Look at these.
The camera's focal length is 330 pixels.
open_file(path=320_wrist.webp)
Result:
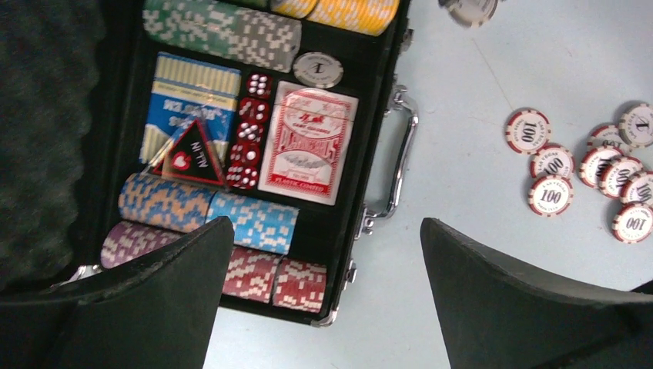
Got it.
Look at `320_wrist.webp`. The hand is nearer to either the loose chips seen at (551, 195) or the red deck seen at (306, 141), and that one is the red deck.
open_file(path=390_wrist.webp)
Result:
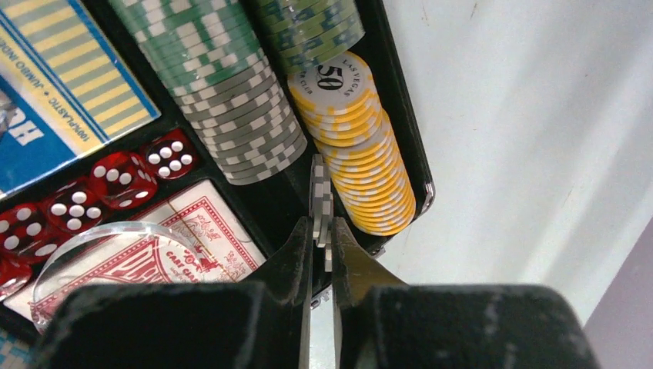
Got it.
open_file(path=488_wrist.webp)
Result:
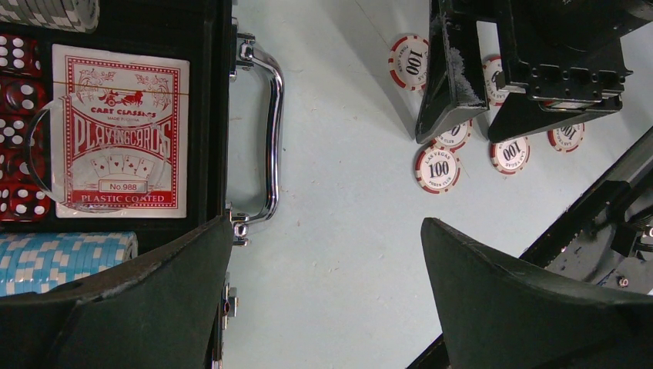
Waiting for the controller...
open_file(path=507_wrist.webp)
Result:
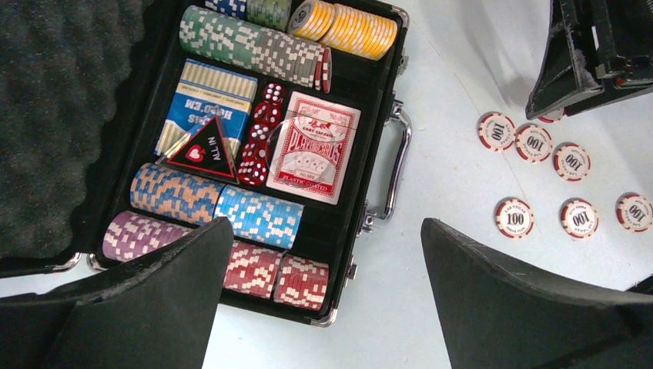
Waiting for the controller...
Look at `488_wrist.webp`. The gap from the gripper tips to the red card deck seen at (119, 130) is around 12.2 centimeters.
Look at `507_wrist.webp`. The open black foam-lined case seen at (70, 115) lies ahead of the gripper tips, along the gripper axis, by 11.0 centimeters.
